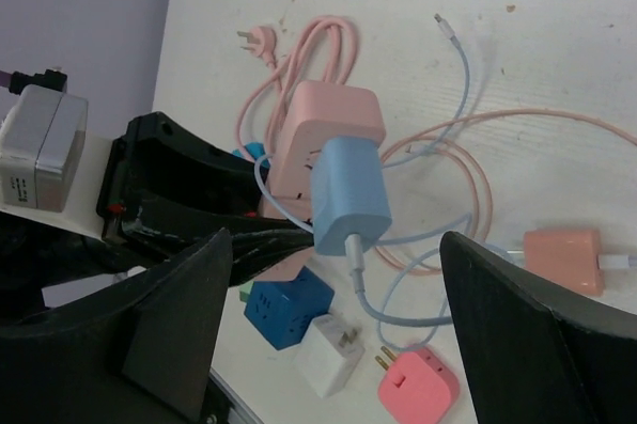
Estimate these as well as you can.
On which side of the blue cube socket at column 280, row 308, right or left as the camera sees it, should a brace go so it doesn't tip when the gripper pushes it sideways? left
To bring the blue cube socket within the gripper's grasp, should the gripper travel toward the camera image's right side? no
